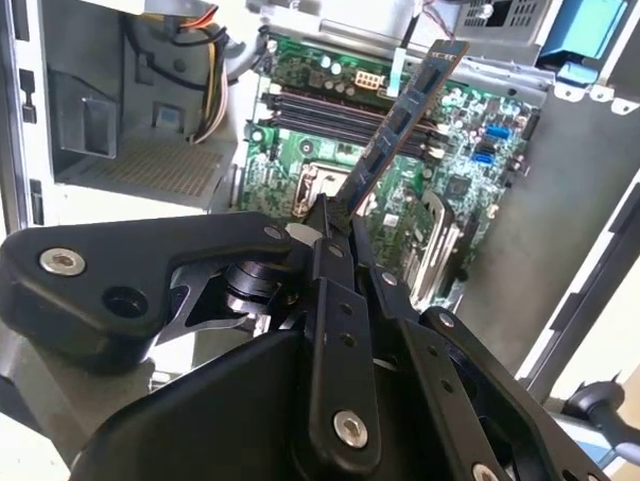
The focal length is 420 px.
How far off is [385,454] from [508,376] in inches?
1.91

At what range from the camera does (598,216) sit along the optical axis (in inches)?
11.21

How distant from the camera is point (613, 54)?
0.701 ft

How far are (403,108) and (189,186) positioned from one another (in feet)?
0.53

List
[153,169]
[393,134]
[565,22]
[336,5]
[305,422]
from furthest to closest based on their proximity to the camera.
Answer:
[336,5]
[153,169]
[565,22]
[393,134]
[305,422]

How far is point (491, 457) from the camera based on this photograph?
6.8 centimetres

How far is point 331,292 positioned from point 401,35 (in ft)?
1.05

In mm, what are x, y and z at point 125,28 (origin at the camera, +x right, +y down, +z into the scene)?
(-151, -165, 326)

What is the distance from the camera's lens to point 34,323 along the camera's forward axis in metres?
0.06

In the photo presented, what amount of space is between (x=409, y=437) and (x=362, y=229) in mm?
84

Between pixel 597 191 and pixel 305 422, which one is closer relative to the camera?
pixel 305 422

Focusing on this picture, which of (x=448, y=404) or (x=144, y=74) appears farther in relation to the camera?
(x=144, y=74)

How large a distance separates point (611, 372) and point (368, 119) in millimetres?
490

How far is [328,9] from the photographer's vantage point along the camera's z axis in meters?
0.34

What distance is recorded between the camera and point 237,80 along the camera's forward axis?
0.34 metres

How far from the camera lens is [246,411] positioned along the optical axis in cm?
6.6

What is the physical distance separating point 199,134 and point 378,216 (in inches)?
7.00

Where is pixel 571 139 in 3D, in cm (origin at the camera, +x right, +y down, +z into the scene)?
(19.6, -7.9, 32.3)

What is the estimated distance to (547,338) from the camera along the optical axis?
0.29 meters

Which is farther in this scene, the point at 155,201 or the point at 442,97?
the point at 442,97

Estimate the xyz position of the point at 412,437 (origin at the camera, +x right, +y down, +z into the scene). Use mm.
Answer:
(17, 35, 75)

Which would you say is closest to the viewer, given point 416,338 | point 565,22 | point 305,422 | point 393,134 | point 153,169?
point 305,422

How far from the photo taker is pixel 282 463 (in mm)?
61
